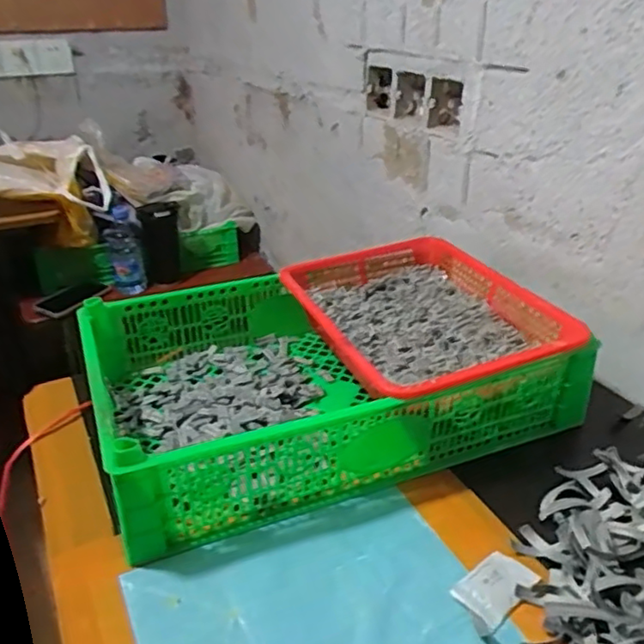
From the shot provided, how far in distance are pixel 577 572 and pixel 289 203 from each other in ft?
3.44

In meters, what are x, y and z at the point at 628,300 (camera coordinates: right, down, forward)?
(0.332, -0.024, 0.683)

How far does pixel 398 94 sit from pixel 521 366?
1.898 feet

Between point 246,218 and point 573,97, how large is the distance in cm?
100.6

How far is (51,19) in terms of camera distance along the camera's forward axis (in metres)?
1.53

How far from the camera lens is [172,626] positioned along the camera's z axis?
1.475 feet

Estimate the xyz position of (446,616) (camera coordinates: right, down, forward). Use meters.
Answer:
(0.091, 0.214, 0.458)

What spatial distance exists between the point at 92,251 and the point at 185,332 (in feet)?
2.60

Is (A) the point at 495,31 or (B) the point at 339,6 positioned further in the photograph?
(B) the point at 339,6

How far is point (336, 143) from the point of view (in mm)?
1182

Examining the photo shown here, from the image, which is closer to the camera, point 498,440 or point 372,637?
point 372,637

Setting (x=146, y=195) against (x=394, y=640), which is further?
(x=146, y=195)

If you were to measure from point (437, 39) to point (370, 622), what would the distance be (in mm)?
741

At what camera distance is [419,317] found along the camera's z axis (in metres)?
0.73

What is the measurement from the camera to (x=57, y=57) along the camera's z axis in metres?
1.60

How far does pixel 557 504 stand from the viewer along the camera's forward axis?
54.6 cm

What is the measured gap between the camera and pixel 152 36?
1.67 metres

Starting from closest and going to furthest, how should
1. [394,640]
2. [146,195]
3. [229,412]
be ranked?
[394,640]
[229,412]
[146,195]

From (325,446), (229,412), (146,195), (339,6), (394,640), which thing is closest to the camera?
(394,640)

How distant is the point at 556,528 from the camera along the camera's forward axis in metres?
0.53

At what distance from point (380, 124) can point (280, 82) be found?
35.1 centimetres

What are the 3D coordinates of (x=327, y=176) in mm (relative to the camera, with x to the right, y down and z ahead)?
(11, -287, 1240)

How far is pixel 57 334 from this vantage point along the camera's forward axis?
161.5 cm
